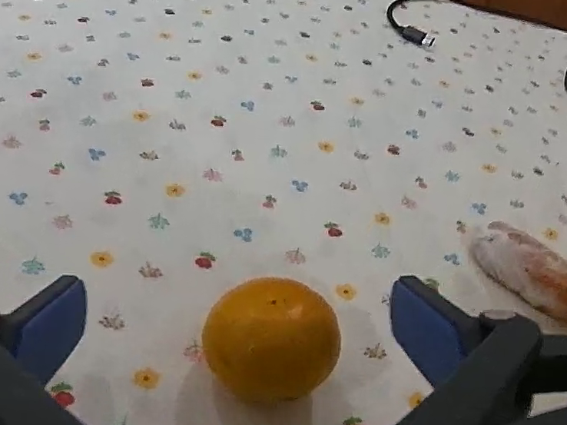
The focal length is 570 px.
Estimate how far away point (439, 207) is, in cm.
24.3
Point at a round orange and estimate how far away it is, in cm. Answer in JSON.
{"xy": [270, 341], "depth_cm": 14.1}
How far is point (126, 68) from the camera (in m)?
0.288
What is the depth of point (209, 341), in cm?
15.1
